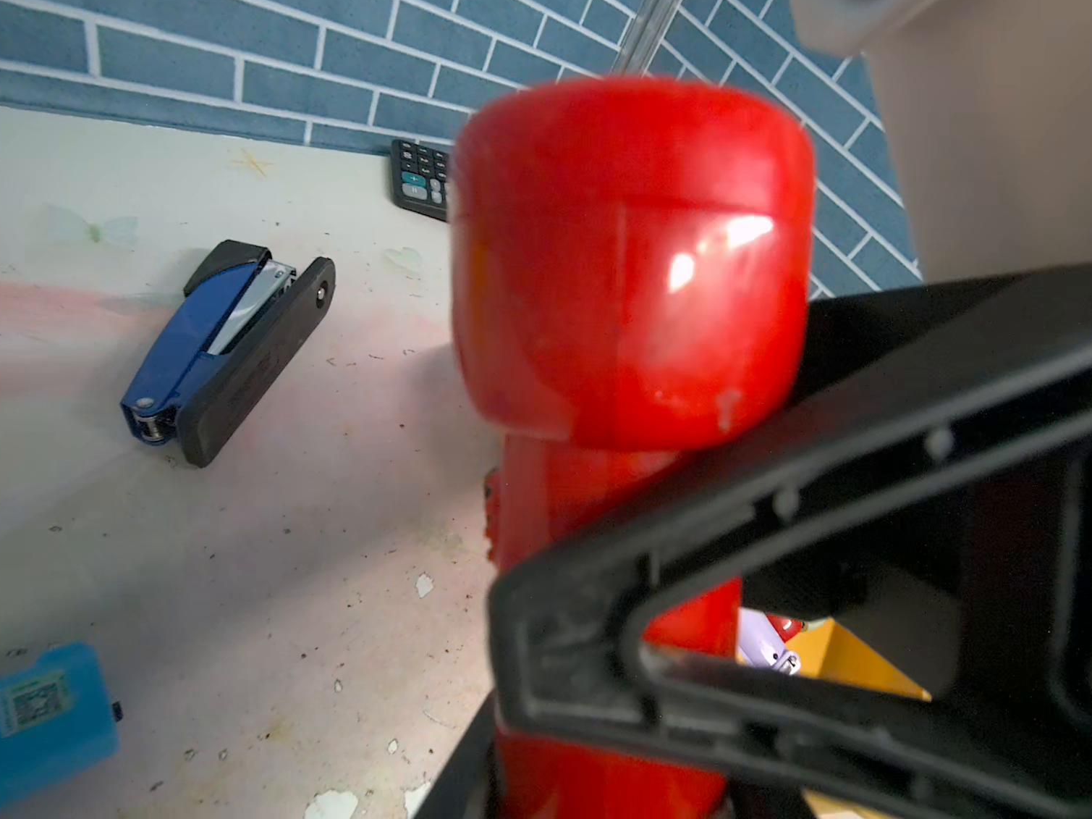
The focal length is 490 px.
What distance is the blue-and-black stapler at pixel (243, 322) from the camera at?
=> Roughly 27.0 cm
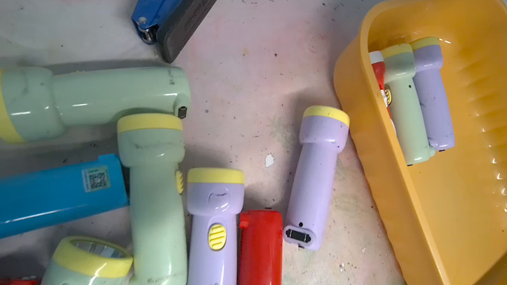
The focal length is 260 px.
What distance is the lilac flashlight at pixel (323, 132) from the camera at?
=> Roughly 23.1 cm
